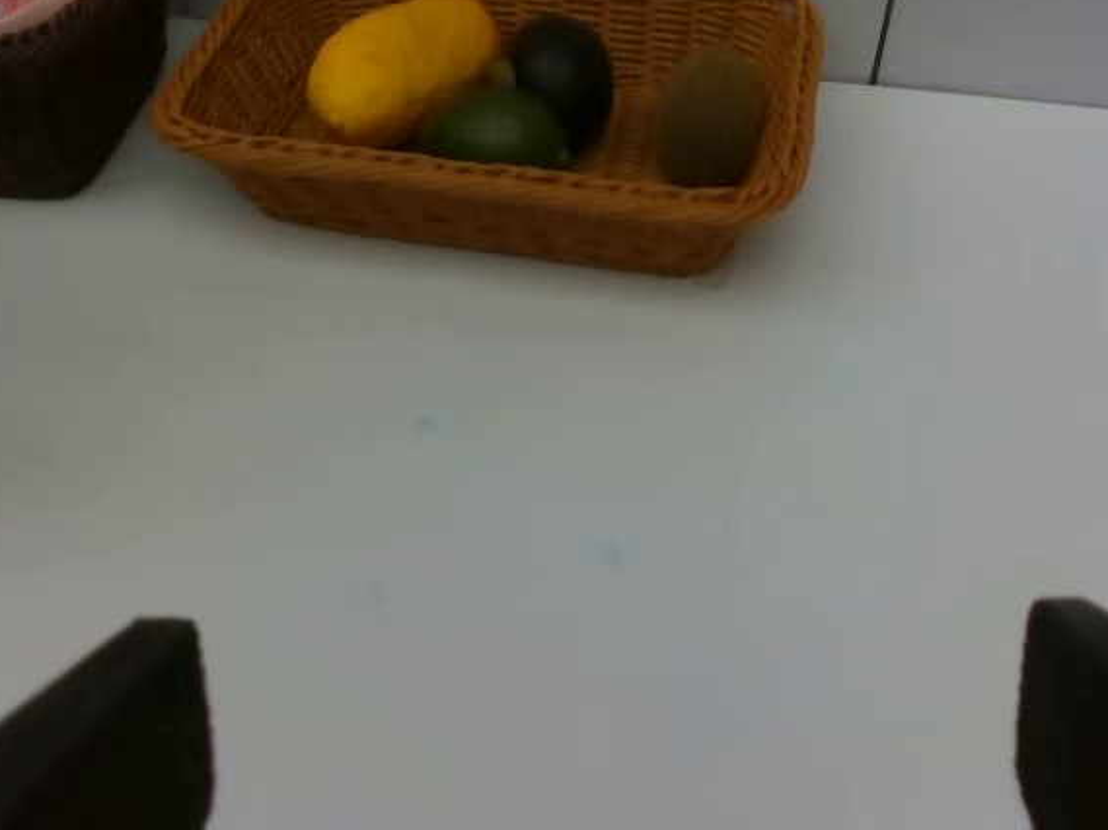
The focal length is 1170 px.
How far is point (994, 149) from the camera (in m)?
0.62
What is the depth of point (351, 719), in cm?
40.0
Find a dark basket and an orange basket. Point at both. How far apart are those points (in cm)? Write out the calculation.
Dark basket: pixel (53, 108), depth ~ 54.6 cm
Orange basket: pixel (483, 217), depth ~ 53.4 cm
Gap in the image plane ~ 20.5 cm
Depth gap = 54.6 - 53.4 = 1.2 cm
Distance = sqrt(gap in the image plane**2 + depth gap**2) = sqrt(20.5**2 + 1.2**2) = 20.5 cm
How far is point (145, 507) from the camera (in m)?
0.46
